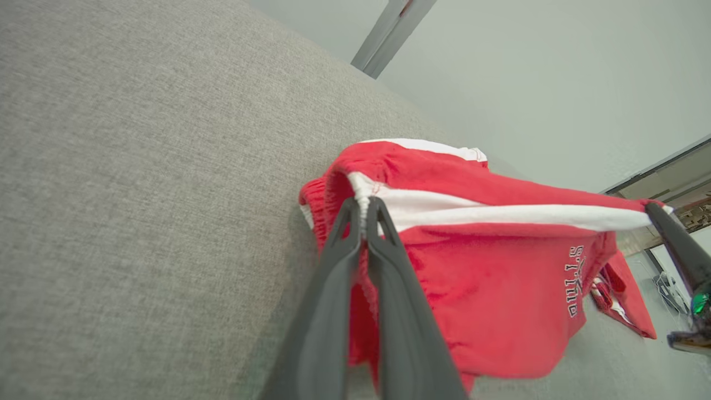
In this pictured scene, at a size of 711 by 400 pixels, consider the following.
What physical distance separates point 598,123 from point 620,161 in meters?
0.24

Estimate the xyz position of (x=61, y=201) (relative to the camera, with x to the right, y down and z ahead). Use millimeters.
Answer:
(-118, 5, 102)

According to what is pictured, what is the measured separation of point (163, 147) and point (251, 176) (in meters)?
0.04

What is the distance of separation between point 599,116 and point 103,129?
3.385 ft

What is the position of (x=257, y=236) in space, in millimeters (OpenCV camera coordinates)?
(-51, 24, 139)

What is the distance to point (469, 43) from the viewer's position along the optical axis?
0.60 meters

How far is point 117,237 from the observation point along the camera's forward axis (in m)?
0.11

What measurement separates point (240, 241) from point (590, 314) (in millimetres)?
415

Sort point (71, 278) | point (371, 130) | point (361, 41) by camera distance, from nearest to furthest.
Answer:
point (71, 278) → point (371, 130) → point (361, 41)

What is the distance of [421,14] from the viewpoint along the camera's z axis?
0.56m

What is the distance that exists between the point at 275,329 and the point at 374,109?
22.8 cm

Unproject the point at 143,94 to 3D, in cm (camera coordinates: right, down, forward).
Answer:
(-11.8, -5.3, 14.6)

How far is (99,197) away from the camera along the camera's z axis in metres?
0.11

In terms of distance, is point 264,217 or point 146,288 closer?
point 146,288

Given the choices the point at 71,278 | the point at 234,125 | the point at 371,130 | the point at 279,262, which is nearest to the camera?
the point at 71,278

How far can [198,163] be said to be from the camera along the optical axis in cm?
14.2

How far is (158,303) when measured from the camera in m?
0.10

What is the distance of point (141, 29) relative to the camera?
172 millimetres

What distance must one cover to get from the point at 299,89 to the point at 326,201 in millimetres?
136

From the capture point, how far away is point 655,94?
67.9 cm

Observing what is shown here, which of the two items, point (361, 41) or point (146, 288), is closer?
point (146, 288)

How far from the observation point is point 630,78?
651 mm

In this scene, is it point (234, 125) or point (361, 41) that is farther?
point (361, 41)
